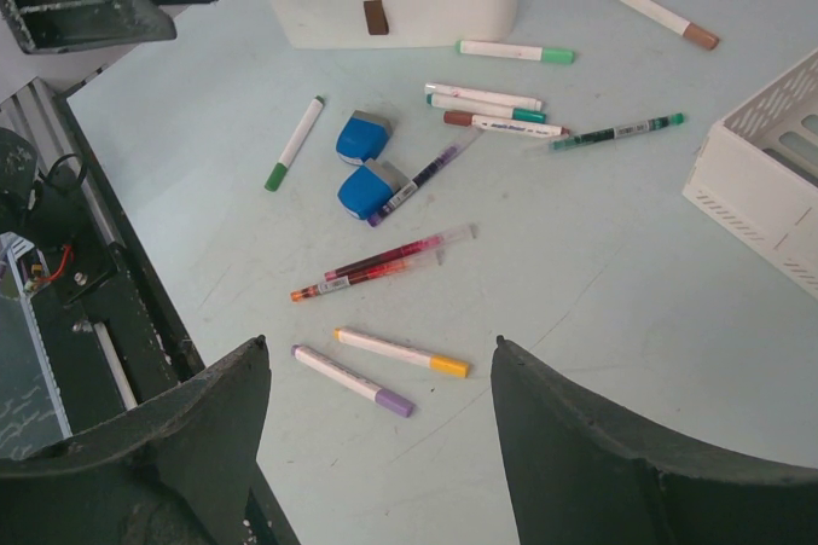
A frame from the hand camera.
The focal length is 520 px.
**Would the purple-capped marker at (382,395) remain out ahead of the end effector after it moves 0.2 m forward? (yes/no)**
no

